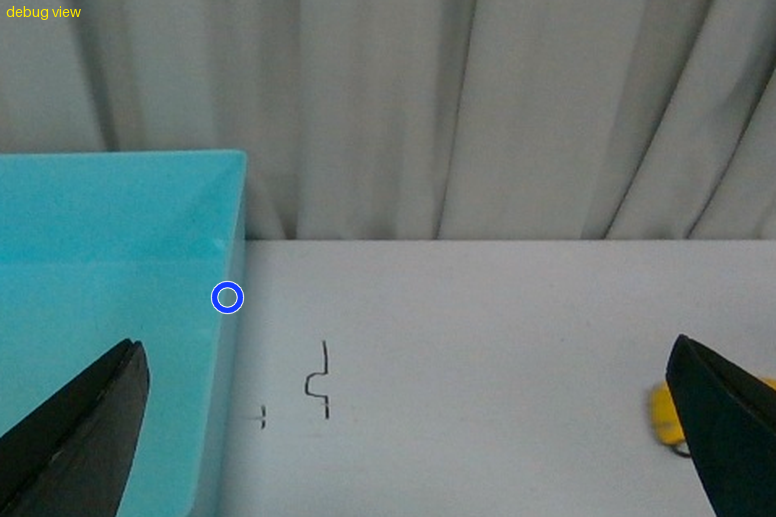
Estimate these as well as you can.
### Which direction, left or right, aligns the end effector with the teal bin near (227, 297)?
left

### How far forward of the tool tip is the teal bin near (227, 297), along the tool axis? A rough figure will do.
0.23 metres

